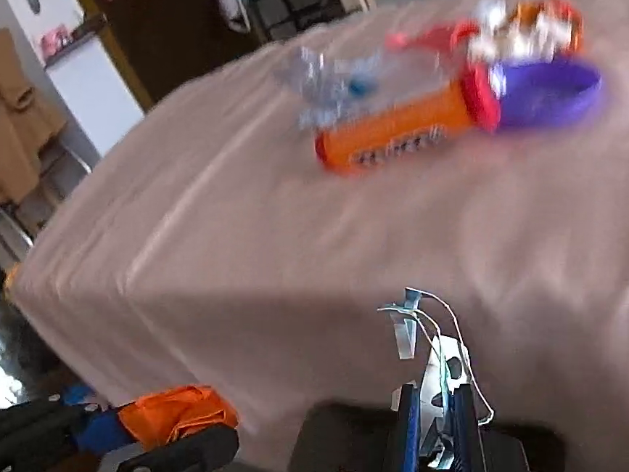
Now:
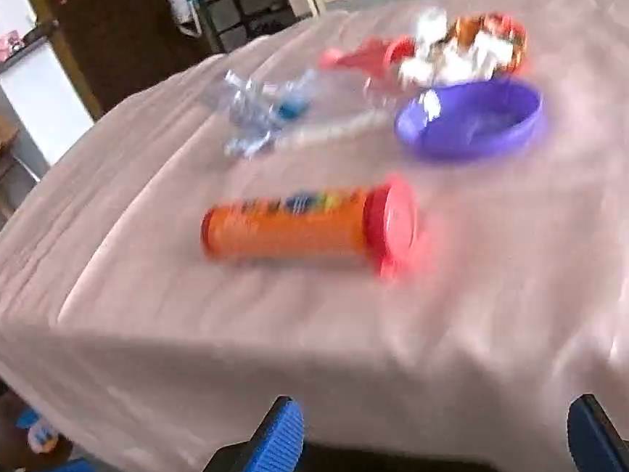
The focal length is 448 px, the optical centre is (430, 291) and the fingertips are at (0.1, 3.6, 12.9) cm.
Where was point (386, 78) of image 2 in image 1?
[453, 56]
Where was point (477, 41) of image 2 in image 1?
[539, 22]
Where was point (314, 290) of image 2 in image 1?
[395, 238]
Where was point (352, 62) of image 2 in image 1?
[420, 43]
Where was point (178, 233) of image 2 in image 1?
[253, 197]
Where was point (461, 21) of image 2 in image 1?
[522, 4]
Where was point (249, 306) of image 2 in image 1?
[331, 255]
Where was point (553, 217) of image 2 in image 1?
[616, 177]
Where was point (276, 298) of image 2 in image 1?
[357, 247]
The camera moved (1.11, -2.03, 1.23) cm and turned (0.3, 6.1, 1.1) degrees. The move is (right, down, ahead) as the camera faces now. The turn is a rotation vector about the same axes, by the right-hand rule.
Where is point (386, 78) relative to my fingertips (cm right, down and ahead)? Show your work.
Match in image 1: (453, 56)
Lens distortion: too large to triangulate
Depth by eye ≈ 25.0 cm
Right of the camera ≈ -2.7 cm
Down from the camera ≈ -13.0 cm
From the fingertips = (right, down, depth) - fingertips = (-2.7, -13.0, 25.0) - (0.1, 3.6, 12.9) = (-2.8, -16.6, 12.1) cm
Between the fingers? no
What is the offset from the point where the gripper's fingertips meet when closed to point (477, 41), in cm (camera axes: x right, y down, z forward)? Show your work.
Match in image 1: (539, 22)
Lens distortion: too large to triangulate
Depth by eye ≈ 23.4 cm
Right of the camera ≈ 2.8 cm
Down from the camera ≈ -14.8 cm
From the fingertips = (right, down, depth) - fingertips = (2.8, -14.8, 23.4) - (0.1, 3.6, 12.9) = (2.7, -18.4, 10.5) cm
Between the fingers? no
